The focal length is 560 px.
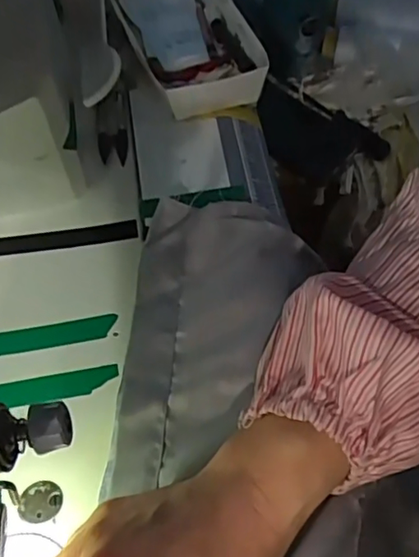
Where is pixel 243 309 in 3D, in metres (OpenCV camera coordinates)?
(0.022, 0.021, 0.364)

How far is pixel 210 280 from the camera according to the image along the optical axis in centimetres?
37.6

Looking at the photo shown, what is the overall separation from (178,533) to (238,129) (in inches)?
13.59

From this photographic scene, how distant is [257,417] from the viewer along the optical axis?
278mm

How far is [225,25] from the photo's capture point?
1.768ft

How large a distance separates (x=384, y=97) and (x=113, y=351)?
560 millimetres

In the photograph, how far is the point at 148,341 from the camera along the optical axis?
1.142 ft

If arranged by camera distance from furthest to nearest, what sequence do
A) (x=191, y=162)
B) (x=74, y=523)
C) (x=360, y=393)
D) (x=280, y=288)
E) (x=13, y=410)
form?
(x=191, y=162)
(x=280, y=288)
(x=13, y=410)
(x=74, y=523)
(x=360, y=393)

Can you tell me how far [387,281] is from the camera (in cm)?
28.8

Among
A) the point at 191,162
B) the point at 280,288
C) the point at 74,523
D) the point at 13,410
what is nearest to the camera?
the point at 74,523

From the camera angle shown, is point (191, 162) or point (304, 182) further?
point (304, 182)

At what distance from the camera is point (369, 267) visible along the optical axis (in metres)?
0.301

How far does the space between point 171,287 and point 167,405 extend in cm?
8.3

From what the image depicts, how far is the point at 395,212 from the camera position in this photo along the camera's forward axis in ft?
1.029

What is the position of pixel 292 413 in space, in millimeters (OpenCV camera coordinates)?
(39, 65, 261)

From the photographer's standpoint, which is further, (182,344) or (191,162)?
(191,162)

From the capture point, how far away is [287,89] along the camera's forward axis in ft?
2.569

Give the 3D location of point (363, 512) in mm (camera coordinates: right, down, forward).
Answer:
(84, 129, 290)

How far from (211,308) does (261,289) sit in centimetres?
4.0

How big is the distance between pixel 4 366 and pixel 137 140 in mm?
209

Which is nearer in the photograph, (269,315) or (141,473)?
(141,473)

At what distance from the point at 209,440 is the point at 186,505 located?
6.4 cm

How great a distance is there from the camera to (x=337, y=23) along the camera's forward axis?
0.804 m
